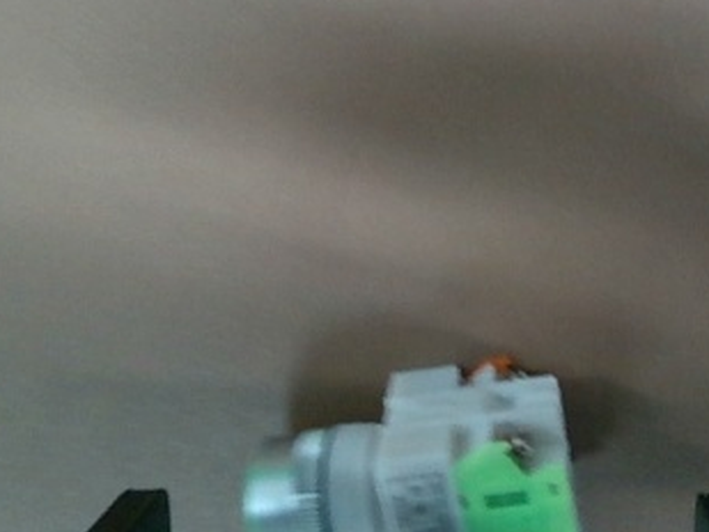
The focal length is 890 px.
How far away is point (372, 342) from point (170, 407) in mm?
47

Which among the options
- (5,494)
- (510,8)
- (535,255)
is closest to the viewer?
(510,8)

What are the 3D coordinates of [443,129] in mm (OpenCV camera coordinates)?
(16, -25, 159)

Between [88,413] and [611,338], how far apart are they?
0.11 meters

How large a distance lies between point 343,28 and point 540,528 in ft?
0.30

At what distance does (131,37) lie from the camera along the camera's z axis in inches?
6.39

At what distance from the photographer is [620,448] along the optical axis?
185 mm

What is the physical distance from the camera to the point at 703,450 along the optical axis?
0.599ft

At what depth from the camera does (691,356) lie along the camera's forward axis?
0.566 feet

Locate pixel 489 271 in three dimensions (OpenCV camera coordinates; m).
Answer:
(0.026, 0.001, 0.172)

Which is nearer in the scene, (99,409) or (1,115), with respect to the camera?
(1,115)

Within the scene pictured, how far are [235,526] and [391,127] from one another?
10.3 centimetres

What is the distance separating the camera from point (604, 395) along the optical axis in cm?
18.0

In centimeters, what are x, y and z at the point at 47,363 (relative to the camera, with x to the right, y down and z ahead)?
(-6.3, 2.0, 19.9)

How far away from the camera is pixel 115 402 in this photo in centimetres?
20.1

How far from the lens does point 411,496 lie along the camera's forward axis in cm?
15.1

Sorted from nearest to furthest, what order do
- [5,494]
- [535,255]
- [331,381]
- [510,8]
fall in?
[510,8] < [535,255] < [331,381] < [5,494]

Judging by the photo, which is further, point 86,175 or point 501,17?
point 86,175

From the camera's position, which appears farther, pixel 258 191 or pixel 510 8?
pixel 258 191

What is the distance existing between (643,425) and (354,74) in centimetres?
9.3

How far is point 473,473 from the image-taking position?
0.486ft

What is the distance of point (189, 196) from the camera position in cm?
17.5
